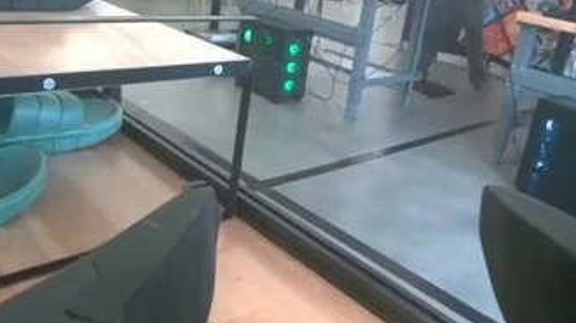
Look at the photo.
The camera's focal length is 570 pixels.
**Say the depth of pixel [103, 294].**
I'd say 0.07 metres.

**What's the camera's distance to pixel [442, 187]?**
It's 2.68 metres away.

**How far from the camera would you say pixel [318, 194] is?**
Its depth is about 2.44 metres.

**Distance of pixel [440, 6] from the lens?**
Around 3.80 metres.

